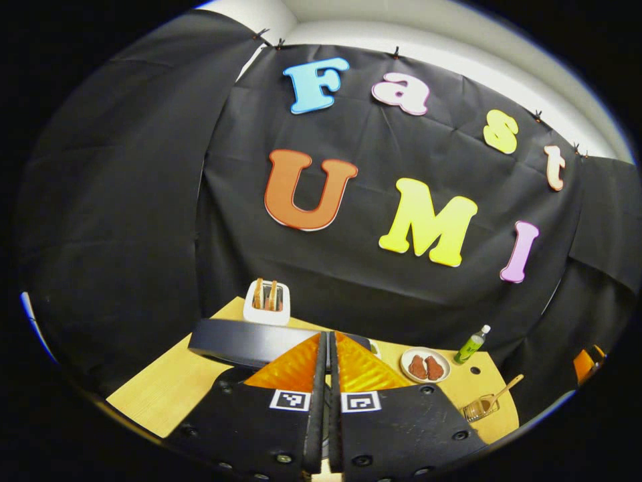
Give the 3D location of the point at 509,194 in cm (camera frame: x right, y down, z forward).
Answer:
(76.9, -22.5, 60.5)

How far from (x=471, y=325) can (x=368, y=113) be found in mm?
1037

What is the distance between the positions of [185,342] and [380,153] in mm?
884

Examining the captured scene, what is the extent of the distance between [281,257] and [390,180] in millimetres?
486

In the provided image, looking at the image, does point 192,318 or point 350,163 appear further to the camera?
point 192,318

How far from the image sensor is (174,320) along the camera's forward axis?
72.0cm

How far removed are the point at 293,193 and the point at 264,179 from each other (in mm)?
124

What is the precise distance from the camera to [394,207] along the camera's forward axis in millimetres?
690

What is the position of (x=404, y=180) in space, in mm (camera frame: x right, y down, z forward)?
(279, -235, 660)

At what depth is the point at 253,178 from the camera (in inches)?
27.88

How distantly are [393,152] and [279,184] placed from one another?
1.368 ft

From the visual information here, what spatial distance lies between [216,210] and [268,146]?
329 mm

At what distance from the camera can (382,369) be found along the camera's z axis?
8.5 centimetres

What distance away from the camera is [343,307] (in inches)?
28.89

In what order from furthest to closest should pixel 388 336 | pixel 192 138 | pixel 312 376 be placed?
pixel 388 336
pixel 192 138
pixel 312 376

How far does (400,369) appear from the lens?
0.489 metres

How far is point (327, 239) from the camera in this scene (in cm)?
72.5

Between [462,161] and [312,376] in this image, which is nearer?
[312,376]

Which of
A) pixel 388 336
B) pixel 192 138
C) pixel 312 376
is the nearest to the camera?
pixel 312 376

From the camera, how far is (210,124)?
0.600 m

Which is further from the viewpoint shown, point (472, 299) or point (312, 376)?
point (472, 299)

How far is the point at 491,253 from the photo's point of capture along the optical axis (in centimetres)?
64.3

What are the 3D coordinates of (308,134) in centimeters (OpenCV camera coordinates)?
(-5.0, -42.5, 66.6)
